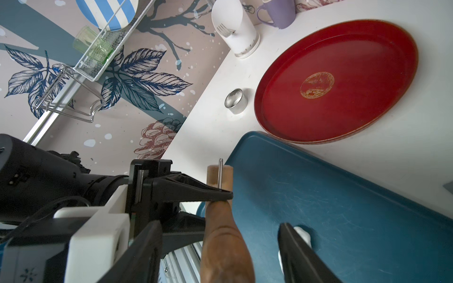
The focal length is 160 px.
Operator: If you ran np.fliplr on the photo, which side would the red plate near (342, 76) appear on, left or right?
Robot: left
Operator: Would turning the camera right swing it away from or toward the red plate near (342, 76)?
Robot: toward
